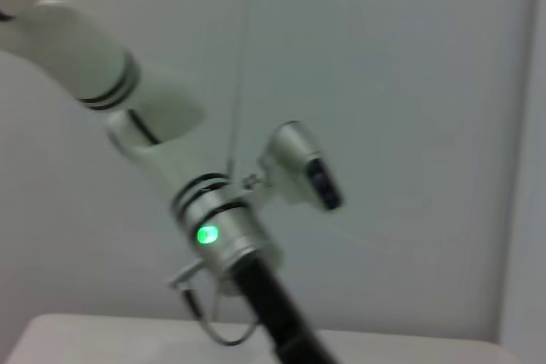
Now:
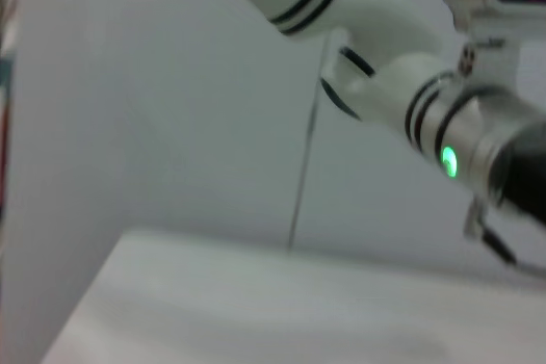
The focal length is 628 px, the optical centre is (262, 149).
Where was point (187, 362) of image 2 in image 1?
out of view
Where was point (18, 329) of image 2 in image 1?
out of view
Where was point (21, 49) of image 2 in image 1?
out of view
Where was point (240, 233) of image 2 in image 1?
[162, 299]
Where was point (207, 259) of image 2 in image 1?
[126, 329]
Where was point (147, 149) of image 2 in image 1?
[57, 217]
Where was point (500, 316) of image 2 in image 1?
[428, 360]
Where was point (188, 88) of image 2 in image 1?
[99, 151]
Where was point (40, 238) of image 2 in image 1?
out of view
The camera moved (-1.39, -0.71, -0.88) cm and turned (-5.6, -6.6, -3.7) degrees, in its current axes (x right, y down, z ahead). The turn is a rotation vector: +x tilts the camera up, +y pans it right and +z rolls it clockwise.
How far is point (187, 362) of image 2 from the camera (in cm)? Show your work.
In image 1: out of view, so can't triangulate
Depth by eye ≈ 51.3 cm
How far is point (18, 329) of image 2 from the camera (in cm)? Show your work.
In image 1: out of view, so can't triangulate
Depth by eye ≈ 88.6 cm
